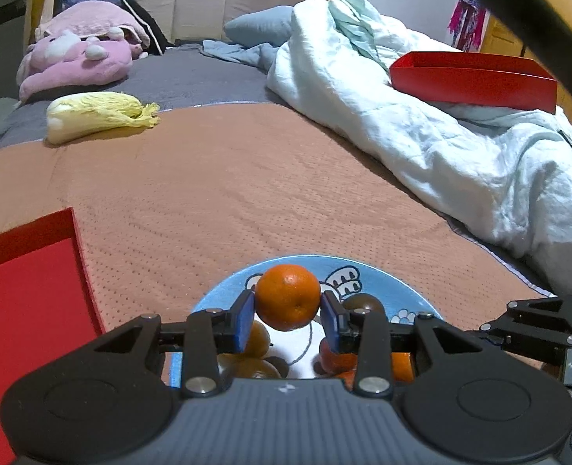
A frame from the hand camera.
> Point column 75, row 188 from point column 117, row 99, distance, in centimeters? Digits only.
21.2
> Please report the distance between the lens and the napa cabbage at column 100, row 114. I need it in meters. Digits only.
0.380
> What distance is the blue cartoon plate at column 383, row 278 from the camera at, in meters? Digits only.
0.238
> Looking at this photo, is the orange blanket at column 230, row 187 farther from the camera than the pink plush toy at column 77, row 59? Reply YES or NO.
NO
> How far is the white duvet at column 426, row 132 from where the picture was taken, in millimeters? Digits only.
388
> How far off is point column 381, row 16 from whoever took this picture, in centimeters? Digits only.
64.8
